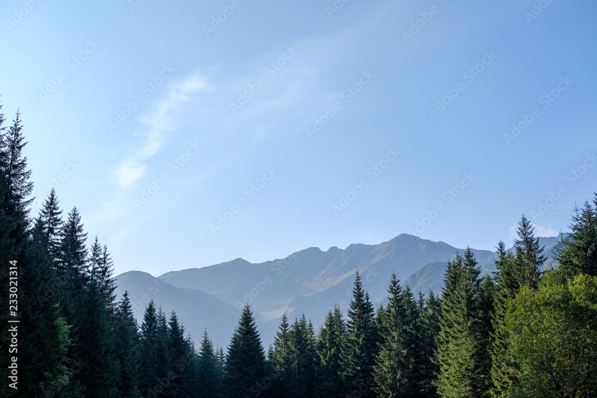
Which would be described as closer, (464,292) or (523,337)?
(523,337)

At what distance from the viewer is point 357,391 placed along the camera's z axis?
2324 inches

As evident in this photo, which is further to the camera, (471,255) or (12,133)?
(471,255)

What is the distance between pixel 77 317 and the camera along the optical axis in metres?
36.5

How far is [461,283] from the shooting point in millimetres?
48094

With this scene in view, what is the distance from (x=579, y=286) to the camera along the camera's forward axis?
1159 inches

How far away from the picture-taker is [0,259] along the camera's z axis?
2223 centimetres

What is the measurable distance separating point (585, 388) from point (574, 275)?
10153 millimetres

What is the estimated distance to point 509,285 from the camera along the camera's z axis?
4094cm

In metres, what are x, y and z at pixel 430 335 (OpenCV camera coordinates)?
(17.80, 18.41, 57.00)

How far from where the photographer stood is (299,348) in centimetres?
6350

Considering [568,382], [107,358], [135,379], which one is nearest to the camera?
[568,382]

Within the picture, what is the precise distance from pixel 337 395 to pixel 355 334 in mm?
9063

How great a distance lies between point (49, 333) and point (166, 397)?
105 ft

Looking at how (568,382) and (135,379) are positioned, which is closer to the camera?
(568,382)

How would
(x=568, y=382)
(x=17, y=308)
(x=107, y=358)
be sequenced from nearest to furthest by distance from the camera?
(x=17, y=308) → (x=568, y=382) → (x=107, y=358)

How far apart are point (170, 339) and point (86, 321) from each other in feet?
85.0

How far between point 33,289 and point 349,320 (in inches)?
1793

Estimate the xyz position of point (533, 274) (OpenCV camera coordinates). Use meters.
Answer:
(21.41, 6.85, 38.41)

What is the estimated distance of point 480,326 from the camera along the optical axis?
44.7m

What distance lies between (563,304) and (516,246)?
473 inches

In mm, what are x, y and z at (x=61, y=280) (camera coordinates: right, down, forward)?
(-20850, 7186, 37031)

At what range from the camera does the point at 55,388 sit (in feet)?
88.9
